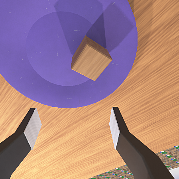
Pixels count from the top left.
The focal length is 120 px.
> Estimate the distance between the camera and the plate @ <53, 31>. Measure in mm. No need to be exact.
Roughly 159 mm.
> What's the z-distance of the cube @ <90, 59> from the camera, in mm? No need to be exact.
About 146 mm from the camera.
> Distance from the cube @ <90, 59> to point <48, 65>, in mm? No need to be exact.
Roughly 85 mm in a straight line.
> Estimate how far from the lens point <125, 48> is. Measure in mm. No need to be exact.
Maybe 174 mm.
